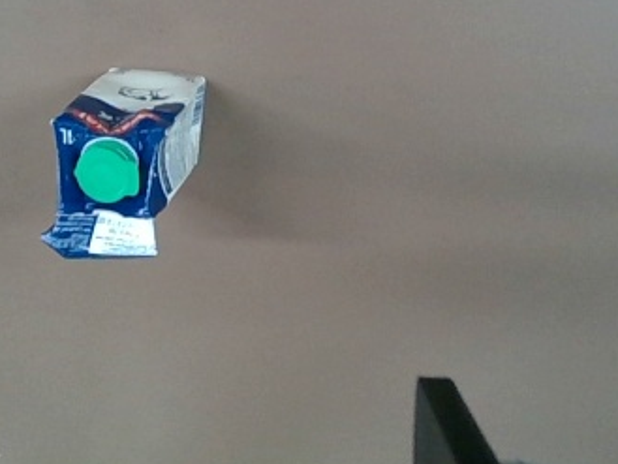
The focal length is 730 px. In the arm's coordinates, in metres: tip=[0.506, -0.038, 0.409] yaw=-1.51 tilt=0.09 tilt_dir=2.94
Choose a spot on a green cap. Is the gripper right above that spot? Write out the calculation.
Green cap: at (108, 166)
Going straight down, the gripper lands at: (248, 102)
Error right in the picture: about -0.067 m
Error up in the picture: about 0.000 m
Picture right, in the arm's axes = (cos(yaw), sin(yaw)) = (cos(-1.51), sin(-1.51)) = (0.061, -0.998)
Picture up, in the arm's axes = (-sin(yaw), cos(yaw)) = (0.998, 0.061)
Move = error right * picture right + error up * picture up = -0.067 * (0.061, -0.998) + 0.000 * (0.998, 0.061) = (-0.004, 0.067) m
Goal = tip + move = (0.506, -0.038) + (-0.004, 0.067) = (0.502, 0.029) m
Distance to move = sqrt((-0.004)^2 + 0.067^2) = 0.067 m
Lined up (within 0.02 m)? 0.067 >= 0.02, so no
